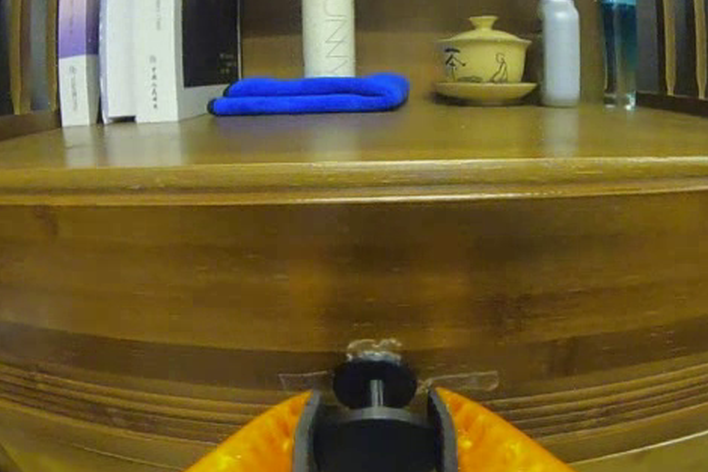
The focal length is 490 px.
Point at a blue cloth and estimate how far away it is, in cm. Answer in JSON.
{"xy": [258, 94], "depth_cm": 35.2}
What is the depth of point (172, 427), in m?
0.16
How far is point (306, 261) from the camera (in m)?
0.14
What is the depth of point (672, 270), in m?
0.14
